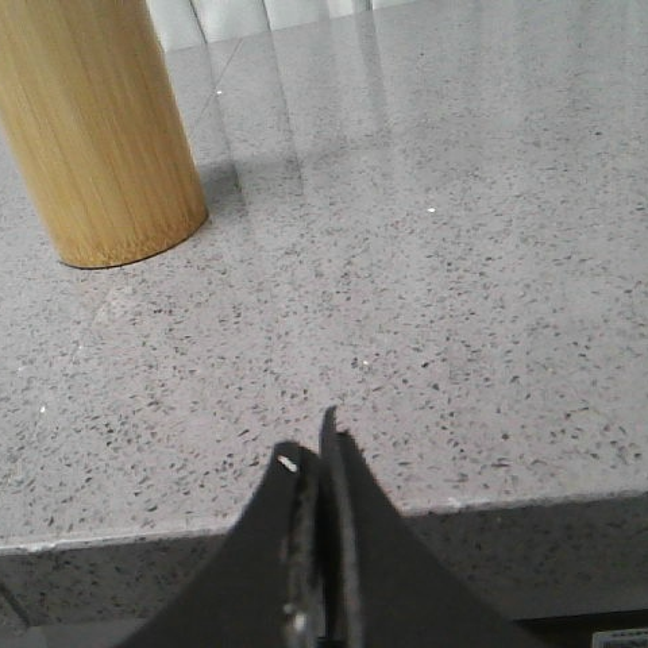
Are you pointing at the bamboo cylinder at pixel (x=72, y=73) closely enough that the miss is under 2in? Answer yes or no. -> No
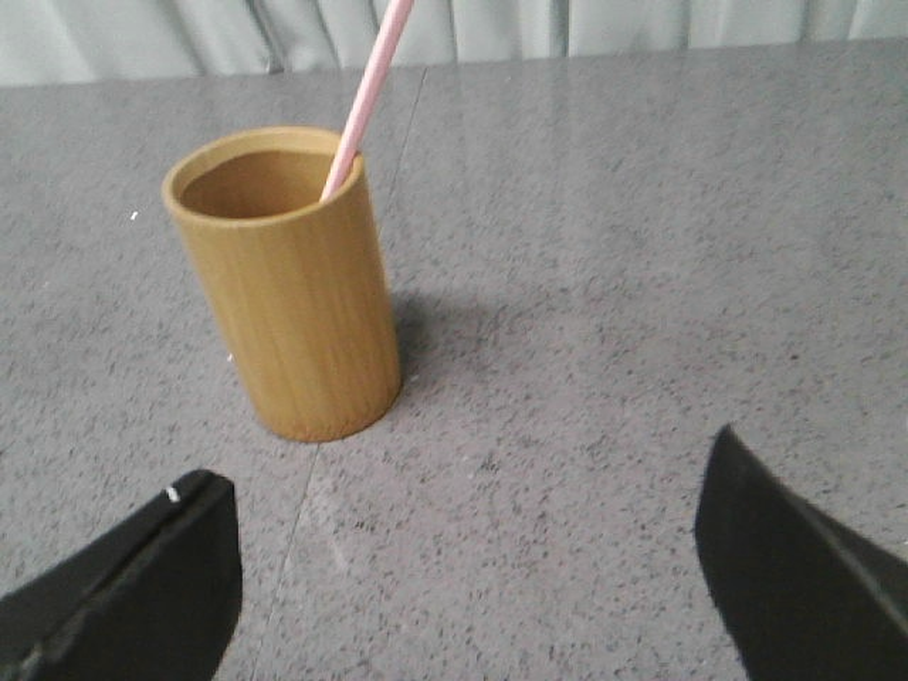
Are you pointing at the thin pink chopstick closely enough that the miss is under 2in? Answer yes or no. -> No
